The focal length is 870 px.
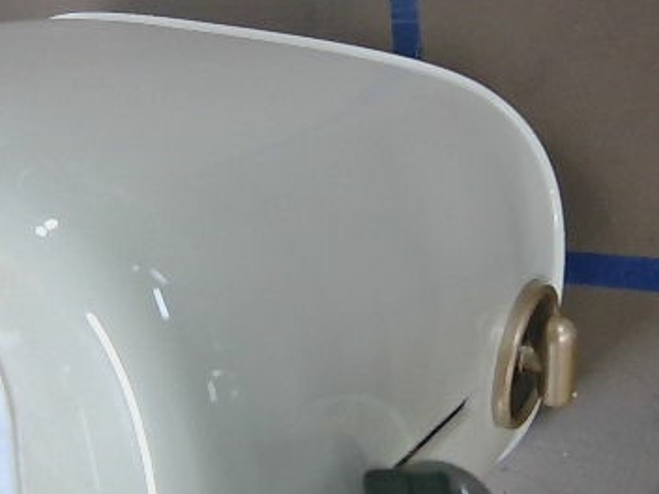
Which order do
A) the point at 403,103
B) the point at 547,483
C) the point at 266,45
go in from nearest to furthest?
the point at 403,103 → the point at 266,45 → the point at 547,483

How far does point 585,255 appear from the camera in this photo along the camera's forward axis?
0.840 feet

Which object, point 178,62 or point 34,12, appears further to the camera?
point 34,12

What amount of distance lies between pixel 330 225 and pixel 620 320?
12.7 cm

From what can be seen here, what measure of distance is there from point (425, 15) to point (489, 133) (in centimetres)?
5.9

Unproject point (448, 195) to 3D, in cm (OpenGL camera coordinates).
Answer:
(2.7, 1.2, -19.8)

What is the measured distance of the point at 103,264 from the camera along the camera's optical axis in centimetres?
13.4

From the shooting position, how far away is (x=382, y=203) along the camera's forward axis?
0.18 m

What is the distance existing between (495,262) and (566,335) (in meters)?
0.03

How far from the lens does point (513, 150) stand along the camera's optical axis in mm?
233

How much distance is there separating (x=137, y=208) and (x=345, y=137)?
0.06 m

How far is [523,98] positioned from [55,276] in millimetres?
163

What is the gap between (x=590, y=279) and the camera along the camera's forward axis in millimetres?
257

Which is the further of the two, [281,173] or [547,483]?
[547,483]

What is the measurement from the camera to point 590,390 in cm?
26.7

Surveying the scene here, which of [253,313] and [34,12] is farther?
[34,12]

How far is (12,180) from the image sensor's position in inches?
5.55

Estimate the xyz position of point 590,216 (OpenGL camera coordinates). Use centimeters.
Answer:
(7.6, 0.9, -25.2)

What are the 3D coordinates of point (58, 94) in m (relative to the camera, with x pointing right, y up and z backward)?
(-0.054, 0.030, -0.173)

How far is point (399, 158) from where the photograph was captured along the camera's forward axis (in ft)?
0.62

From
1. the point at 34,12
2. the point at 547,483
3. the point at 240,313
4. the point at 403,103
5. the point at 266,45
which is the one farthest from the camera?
the point at 34,12

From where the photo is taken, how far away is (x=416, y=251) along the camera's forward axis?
18.3 cm

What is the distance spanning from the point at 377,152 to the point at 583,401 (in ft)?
0.41
